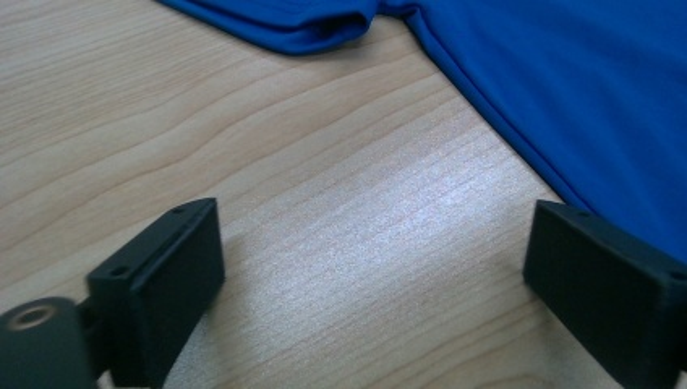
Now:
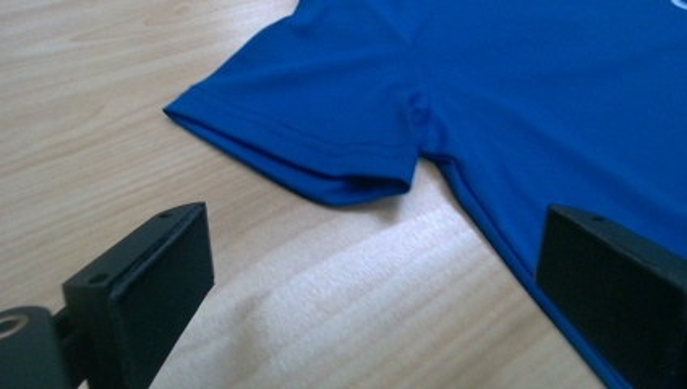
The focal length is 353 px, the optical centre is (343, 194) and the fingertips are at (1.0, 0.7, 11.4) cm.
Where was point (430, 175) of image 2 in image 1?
[395, 31]
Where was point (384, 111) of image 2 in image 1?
out of view
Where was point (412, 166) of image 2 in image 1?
[371, 6]
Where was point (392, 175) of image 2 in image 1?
[351, 10]
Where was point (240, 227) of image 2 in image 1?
[201, 76]
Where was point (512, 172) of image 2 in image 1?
[483, 24]
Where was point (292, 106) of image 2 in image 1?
out of view
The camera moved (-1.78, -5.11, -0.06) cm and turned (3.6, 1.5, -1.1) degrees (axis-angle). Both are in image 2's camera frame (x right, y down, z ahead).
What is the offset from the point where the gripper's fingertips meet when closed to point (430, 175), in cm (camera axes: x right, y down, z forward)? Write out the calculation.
Same point in image 1: (395, 31)
Lens distortion: small
Without the rotation = (395, 31) rotated by (-3.6, -1.5, 1.1) degrees = (387, 59)
Disparity in y = 59 − 175 = -116 px
Pixels from centre = 59 − 194 = -135 px
Depth = (focal length × move down − pixels from centre × move ahead) ÷ disparity = (353 × (-5.11) − (-135) × (-0.06)) ÷ (-116) = (-1803.83 − 8.1) ÷ (-116) = -1811.93 ÷ (-116) = 15.6 cm
Right of the camera = (x − centre x) × depth ÷ focal length = (430 − 343) × 15.6 ÷ 353 = 3.8 cm
Down from the camera = (y − centre y) × depth ÷ focal length = (175 − 194) × 15.6 ÷ 353 = -0.8 cm
From the fingertips = (right, down, depth) − fingertips = (3.8, -0.8, 15.6) − (1.0, 0.7, 11.4) = (2.8, -1.5, 4.2) cm
Between the fingers? no
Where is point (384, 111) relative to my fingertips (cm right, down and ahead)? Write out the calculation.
Same point in image 1: out of view, so can't triangulate
Depth by eye ≈ 17.1 cm
Right of the camera = (x − centre x) × depth ÷ focal length = (384 − 343) × 17.1 ÷ 353 = 2.0 cm
Down from the camera = (y − centre y) × depth ÷ focal length = (111 − 194) × 17.1 ÷ 353 = -4.0 cm
From the fingertips = (right, down, depth) − fingertips = (2.0, -4.0, 17.1) − (1.0, 0.7, 11.4) = (1.0, -4.7, 5.7) cm
Between the fingers? no
